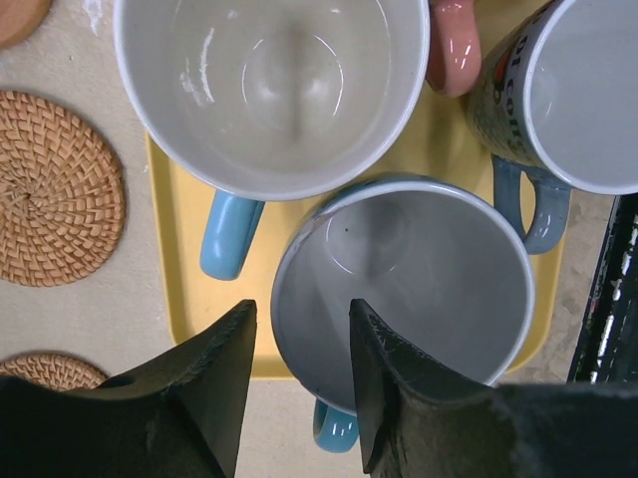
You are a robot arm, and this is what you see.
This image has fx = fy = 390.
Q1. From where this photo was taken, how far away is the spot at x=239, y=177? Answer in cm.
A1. 11.2 cm

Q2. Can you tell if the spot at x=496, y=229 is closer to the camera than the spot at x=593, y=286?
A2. yes

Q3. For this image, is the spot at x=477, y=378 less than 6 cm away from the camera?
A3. no

